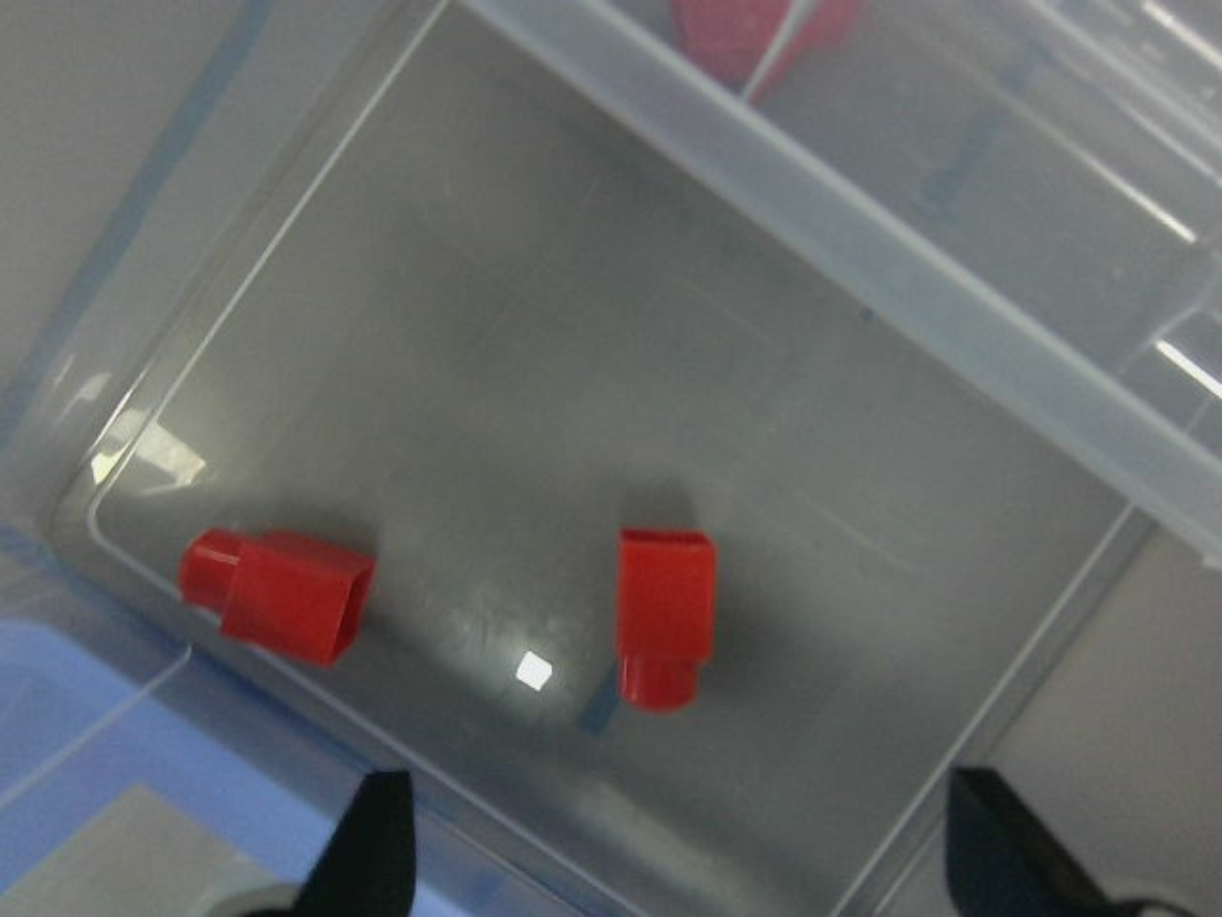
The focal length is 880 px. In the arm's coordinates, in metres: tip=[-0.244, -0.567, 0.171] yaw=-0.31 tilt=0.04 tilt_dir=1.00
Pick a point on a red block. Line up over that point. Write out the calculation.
Red block: pixel (669, 568)
Where the gripper would land: (651, 611)
Offset right in the image ≈ 0.006 m
Offset up in the image ≈ 0.014 m
Image right, in the arm's axes = (cos(yaw), sin(yaw)) = (cos(-0.31), sin(-0.31)) = (0.952, -0.305)
Image up, in the arm's axes = (-sin(yaw), cos(yaw)) = (0.305, 0.952)
Move = offset right × image right + offset up × image up = 0.006 × (0.952, -0.305) + 0.014 × (0.305, 0.952) = (0.010, 0.011) m
Target = tip + move = (-0.244, -0.567) + (0.010, 0.011) = (-0.234, -0.556) m
Distance to move = √(0.010² + 0.011²) = 0.015 m
Lined up before moving (within 0.02 m)? 0.015 < 0.02, so yes
